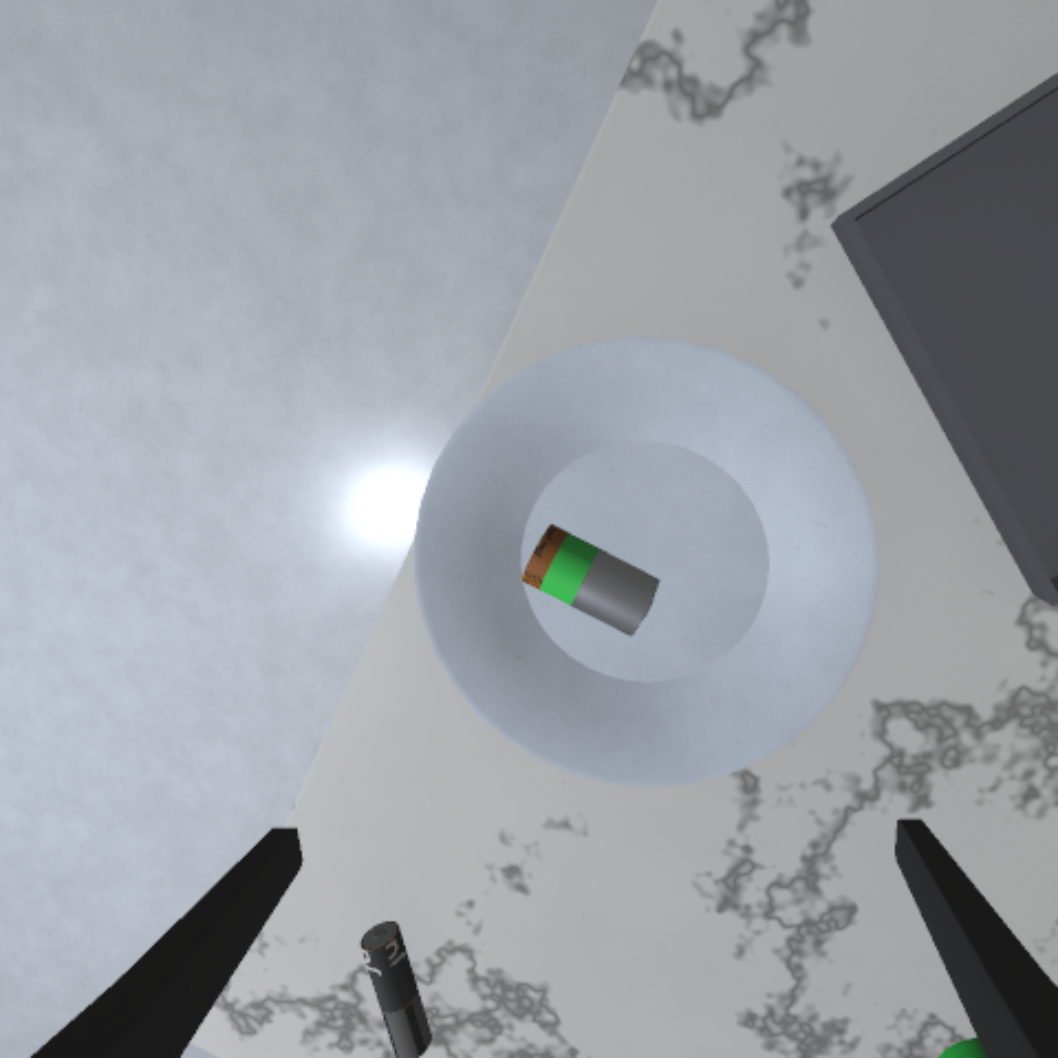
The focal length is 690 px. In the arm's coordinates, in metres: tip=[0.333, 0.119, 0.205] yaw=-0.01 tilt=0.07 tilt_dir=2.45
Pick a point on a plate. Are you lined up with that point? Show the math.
Plate: at (673, 508)
Where the gripper would land: (655, 544)
Offset right in the picture ≈ 0.007 m
Offset up in the picture ≈ 0.015 m
Picture right, in the arm's axes = (cos(yaw), sin(yaw)) = (cos(-0.01), sin(-0.01)) = (1.000, -0.010)
Picture up, in the arm's axes = (-sin(yaw), cos(yaw)) = (0.010, 1.000)
Move = offset right · picture right + offset up · picture up = 0.007 · (1.000, -0.010) + 0.015 · (0.010, 1.000) = (0.007, 0.015) m
Goal = tip + move = (0.333, 0.119) + (0.007, 0.015) = (0.340, 0.134) m
Length of the move = √(0.007² + 0.015²) = 0.017 m
Lined up (within 0.02 m)? 0.017 < 0.02, so yes
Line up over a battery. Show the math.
Battery: at (591, 580)
Where the gripper would land: (655, 544)
Offset right in the picture ≈ -0.024 m
Offset up in the picture ≈ -0.008 m
Picture right, in the arm's axes = (cos(yaw), sin(yaw)) = (cos(-0.01), sin(-0.01)) = (1.000, -0.010)
Picture up, in the arm's axes = (-sin(yaw), cos(yaw)) = (0.010, 1.000)
Move = offset right · picture right + offset up · picture up = -0.024 · (1.000, -0.010) + (-0.008) · (0.010, 1.000) = (-0.024, -0.008) m
Goal = tip + move = (0.333, 0.119) + (-0.024, -0.008) = (0.309, 0.111) m
Length of the move = √((-0.024)² + (-0.008)²) = 0.025 m
Lined up already (within 0.02 m)? 0.025 ≥ 0.02, so no
